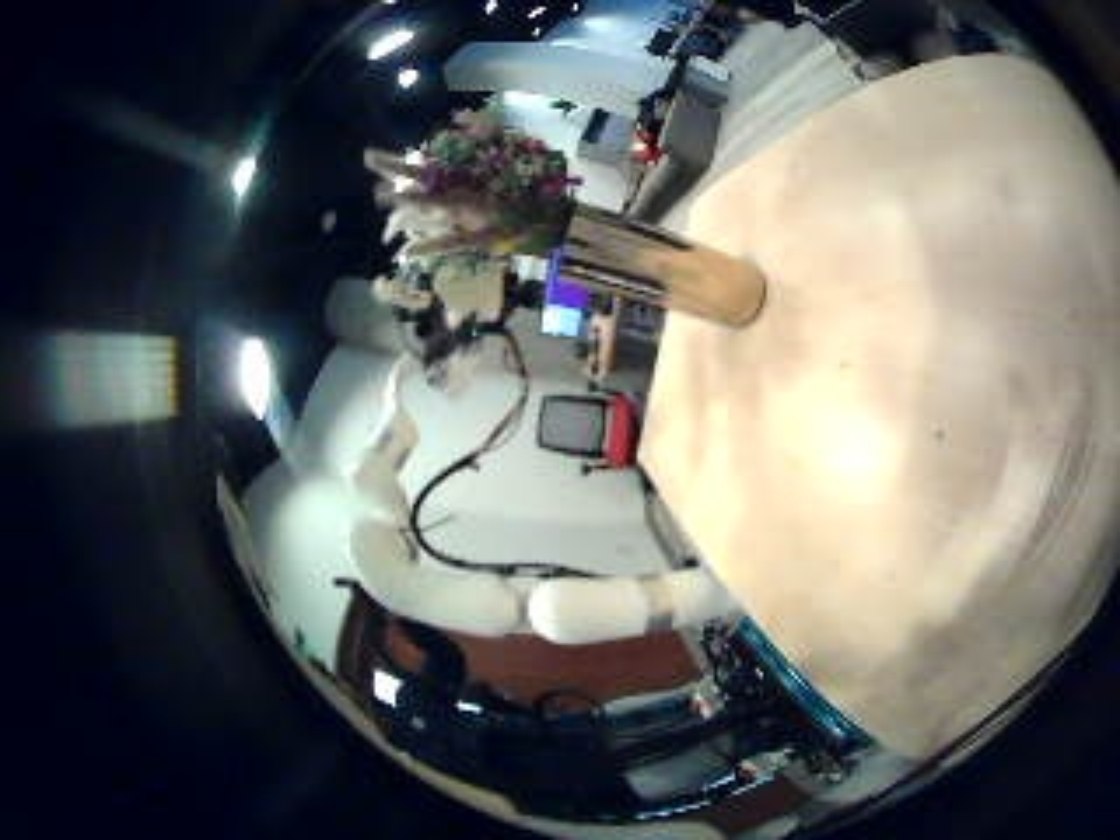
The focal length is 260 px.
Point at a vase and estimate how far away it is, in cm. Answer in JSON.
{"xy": [617, 253], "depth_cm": 28.1}
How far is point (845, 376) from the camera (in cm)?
24.1
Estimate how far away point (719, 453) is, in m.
0.405
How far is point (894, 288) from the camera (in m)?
0.199
